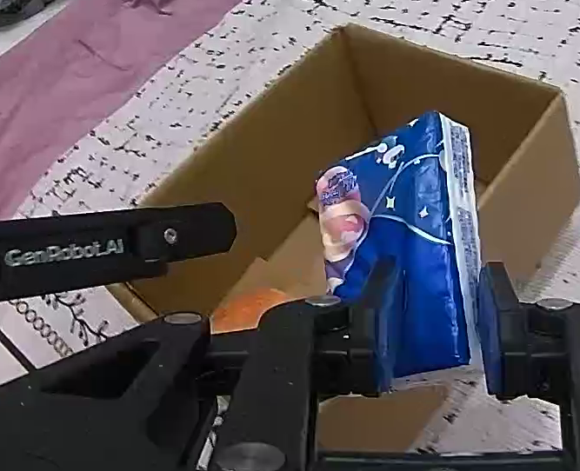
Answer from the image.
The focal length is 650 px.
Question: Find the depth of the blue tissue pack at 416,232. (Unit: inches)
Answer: Depth: 5.4 inches.

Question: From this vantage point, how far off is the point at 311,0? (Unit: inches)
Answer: The depth is 22.8 inches.

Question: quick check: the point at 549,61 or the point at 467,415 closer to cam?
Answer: The point at 467,415 is nearer.

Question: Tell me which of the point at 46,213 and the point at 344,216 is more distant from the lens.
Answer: The point at 46,213 is more distant.

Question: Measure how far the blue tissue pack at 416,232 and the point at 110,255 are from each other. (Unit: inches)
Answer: It comes to 3.2 inches.

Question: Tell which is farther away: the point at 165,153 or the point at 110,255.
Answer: I think the point at 165,153.

